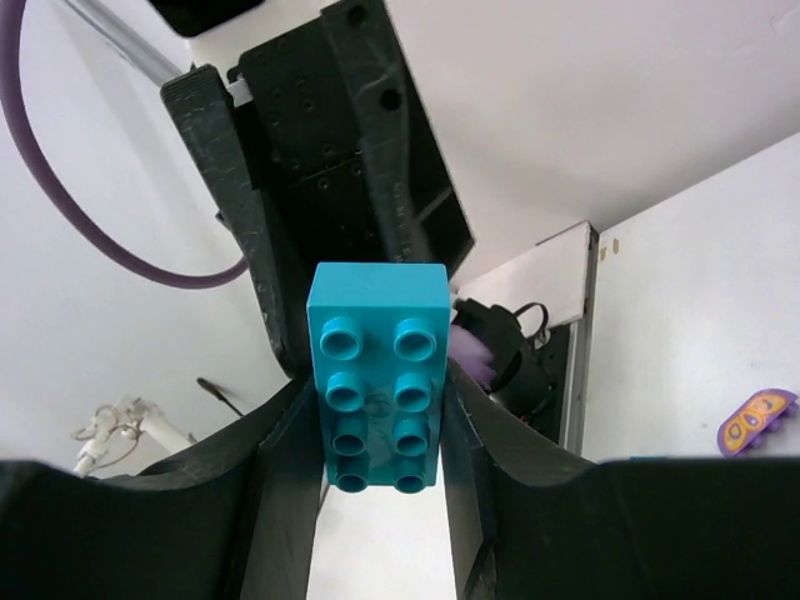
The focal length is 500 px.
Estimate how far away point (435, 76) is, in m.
0.634
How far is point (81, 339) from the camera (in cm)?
141.7
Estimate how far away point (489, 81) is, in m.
0.617
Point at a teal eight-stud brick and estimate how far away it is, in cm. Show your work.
Location: (379, 315)
Opposite edges: (314, 377), (443, 379)
Size in the image = sqrt((443 - 314)^2 + (379 - 377)^2) = 129 px
Actual size ≈ 3.1 cm
Distance = focal length * actual size / size in the image = 500 * 3.1 / 129 = 12.0 cm
